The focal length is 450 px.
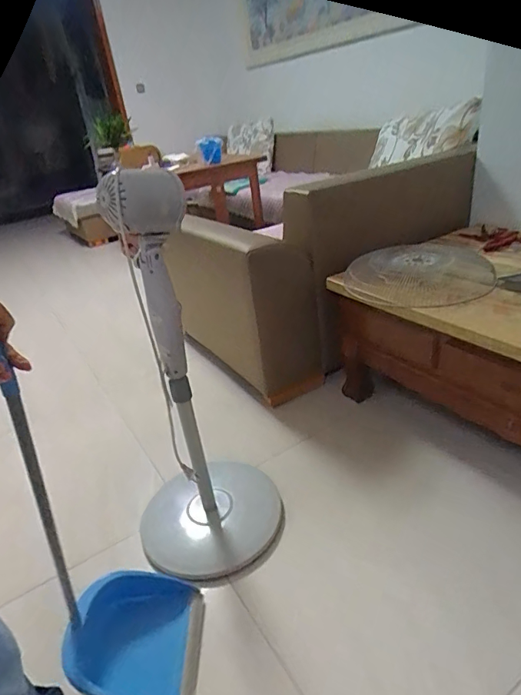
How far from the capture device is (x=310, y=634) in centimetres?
97.9

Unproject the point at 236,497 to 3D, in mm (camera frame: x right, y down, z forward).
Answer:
(-71, 441, 1332)

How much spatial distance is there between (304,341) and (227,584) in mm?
1006

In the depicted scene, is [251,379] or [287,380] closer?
[251,379]

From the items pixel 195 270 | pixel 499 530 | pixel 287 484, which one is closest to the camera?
pixel 499 530

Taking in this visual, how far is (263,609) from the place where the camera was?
103.2 centimetres

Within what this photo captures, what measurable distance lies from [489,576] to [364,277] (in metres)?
0.842

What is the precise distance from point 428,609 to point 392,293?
32.08 inches

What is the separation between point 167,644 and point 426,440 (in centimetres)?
98.5

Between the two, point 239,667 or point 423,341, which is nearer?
point 239,667

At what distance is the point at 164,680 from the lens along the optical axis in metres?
0.888

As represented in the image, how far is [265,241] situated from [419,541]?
100.9cm

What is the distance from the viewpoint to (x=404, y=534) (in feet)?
4.043

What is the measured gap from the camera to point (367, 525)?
128.6 cm

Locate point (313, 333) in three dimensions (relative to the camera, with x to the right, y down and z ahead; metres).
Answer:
(0.208, -0.056, 1.790)

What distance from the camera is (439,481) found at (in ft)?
4.491

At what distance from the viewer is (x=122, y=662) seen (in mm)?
892

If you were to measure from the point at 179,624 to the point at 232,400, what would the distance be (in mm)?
902

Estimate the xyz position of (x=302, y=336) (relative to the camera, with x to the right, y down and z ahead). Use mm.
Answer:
(172, -46, 1859)

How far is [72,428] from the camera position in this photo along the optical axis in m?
1.658

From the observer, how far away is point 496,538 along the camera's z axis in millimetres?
1182

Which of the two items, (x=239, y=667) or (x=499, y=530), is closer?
(x=239, y=667)

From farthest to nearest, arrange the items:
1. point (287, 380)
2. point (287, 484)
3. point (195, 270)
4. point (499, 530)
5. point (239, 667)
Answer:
point (287, 380)
point (195, 270)
point (287, 484)
point (499, 530)
point (239, 667)
